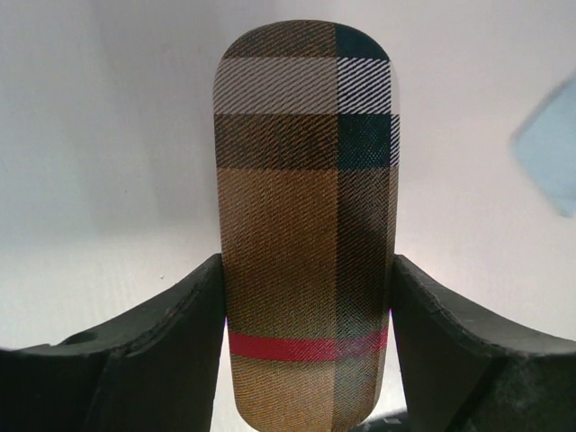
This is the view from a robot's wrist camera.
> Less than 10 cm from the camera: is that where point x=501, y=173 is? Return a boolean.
False
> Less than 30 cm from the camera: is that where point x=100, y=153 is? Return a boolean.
True
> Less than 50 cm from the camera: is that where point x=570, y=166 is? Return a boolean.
True
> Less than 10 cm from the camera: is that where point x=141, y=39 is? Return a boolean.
False
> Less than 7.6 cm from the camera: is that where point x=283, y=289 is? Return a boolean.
False
